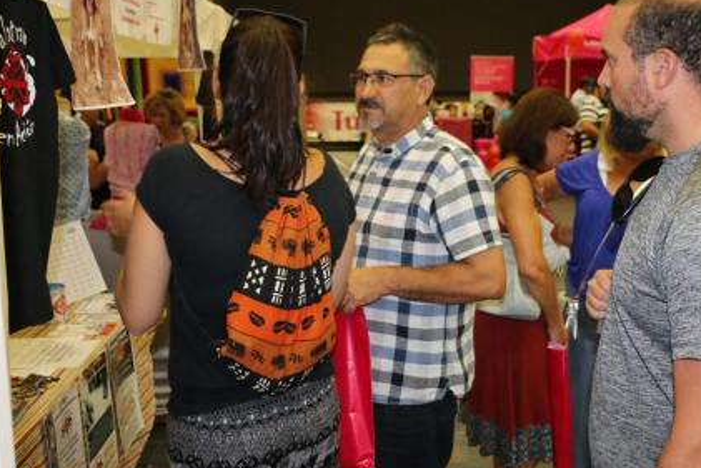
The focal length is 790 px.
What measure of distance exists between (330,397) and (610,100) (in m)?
0.80

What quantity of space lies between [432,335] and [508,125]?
91 centimetres

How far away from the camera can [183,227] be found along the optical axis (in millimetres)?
1373

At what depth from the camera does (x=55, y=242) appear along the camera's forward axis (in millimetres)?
2223

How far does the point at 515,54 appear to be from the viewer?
53.0 feet

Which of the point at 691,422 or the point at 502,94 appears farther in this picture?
the point at 502,94

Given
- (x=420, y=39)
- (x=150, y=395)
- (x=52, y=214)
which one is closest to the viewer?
(x=52, y=214)

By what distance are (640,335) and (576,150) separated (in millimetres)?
7016

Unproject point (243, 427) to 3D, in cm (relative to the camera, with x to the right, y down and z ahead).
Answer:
(-19, 35, 146)

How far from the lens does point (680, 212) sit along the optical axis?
105 centimetres

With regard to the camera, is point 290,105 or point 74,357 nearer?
point 290,105

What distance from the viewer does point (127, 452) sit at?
311 centimetres

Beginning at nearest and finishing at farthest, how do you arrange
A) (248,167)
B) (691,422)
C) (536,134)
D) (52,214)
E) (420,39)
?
(691,422), (248,167), (52,214), (420,39), (536,134)

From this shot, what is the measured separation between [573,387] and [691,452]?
1958mm

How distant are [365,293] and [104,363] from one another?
131 cm

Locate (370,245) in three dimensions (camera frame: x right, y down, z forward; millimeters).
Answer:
(51, 29, 2006)

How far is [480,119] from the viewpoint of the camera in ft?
37.0

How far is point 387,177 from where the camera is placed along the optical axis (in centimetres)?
202

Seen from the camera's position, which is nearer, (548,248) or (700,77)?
(700,77)

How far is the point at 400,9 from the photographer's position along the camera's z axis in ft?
51.7

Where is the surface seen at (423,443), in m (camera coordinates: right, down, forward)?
(0.18, 0.52, 2.00)

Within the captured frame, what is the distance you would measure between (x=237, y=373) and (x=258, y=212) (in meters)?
0.29

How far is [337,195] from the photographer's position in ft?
5.20
